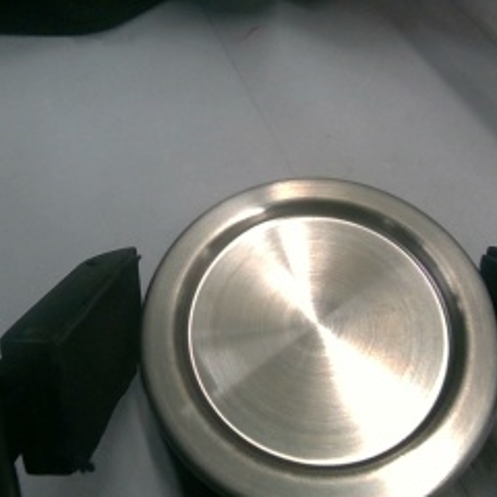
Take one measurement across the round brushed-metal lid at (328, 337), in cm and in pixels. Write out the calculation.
True span: about 6.0 cm
Opposite edges: (143, 337), (495, 337)
Apparent span = 495 - 143 = 352 px
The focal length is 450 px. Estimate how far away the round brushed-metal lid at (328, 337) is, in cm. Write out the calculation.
Depth = focal length * true span / apparent span = 450 * 6.0 / 352 = 7.7 cm
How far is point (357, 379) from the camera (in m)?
0.074
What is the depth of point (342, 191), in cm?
9.1
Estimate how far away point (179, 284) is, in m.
0.081
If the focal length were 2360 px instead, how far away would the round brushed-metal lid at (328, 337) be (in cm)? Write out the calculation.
Depth = focal length * true span / apparent span = 2360 * 6.0 / 352 = 40.2 cm
